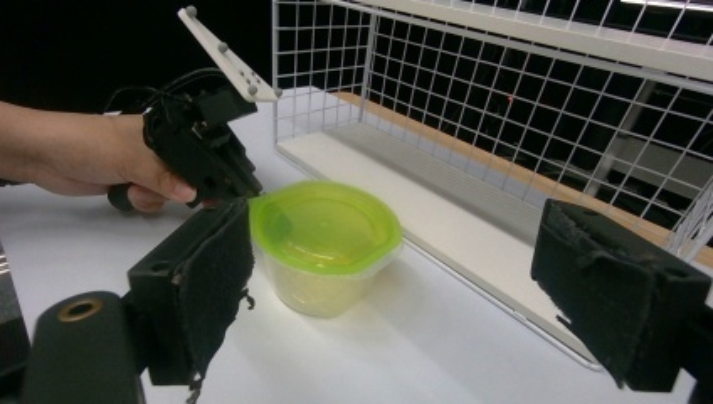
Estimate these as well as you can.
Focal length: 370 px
Which is further into the scene, the lime-green lid at (325, 228) or the spot at (285, 268)?
The lime-green lid at (325, 228)
Which is further into the scene, the spot at (219, 17) or the spot at (37, 79)?
The spot at (219, 17)
Which is further into the scene, the spot at (21, 170) or the spot at (461, 197)?
The spot at (461, 197)
Which is further into the scene, the spot at (279, 116) or the spot at (78, 135)?
The spot at (279, 116)
How far apart are the lime-green lid at (325, 228) and the spot at (461, 197) in real space, point to point?
0.185 metres
